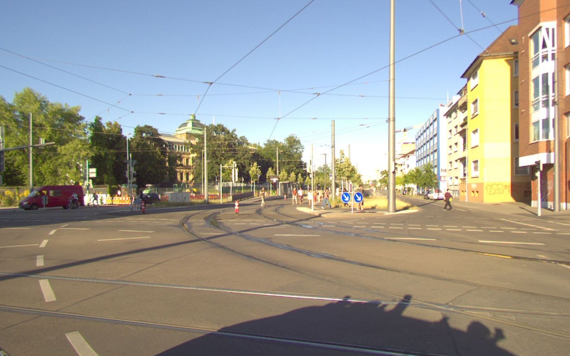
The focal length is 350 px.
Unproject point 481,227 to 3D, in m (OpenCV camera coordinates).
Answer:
(7.80, 1.90, 13.87)

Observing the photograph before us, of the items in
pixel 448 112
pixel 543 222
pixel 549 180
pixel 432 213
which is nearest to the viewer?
pixel 543 222

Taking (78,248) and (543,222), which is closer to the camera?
(78,248)

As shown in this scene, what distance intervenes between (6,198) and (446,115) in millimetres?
74877

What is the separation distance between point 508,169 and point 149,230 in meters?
36.1

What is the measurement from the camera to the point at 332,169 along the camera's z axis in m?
44.2

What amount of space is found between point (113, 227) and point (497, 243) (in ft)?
46.4

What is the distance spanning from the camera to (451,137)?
60.7m

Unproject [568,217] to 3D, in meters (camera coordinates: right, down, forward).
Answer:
(15.19, 2.05, 18.70)

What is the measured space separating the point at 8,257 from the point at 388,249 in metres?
9.09

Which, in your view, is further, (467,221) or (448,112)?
(448,112)

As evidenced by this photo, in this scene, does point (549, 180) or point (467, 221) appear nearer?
point (467, 221)

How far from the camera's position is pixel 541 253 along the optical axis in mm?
7768

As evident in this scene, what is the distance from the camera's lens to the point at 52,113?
67.5 meters

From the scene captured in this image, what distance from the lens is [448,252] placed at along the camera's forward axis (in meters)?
8.04

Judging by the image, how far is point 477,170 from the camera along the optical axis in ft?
129

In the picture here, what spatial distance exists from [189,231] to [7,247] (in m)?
5.61

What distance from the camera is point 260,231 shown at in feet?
42.0

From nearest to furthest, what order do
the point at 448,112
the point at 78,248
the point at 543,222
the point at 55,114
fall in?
1. the point at 78,248
2. the point at 543,222
3. the point at 448,112
4. the point at 55,114

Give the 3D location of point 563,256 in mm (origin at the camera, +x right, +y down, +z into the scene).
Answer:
(5795, 1589, 7249)

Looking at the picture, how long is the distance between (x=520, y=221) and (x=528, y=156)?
535 inches

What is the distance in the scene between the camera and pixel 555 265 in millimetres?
6398

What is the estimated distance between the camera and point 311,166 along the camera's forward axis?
24.1 metres
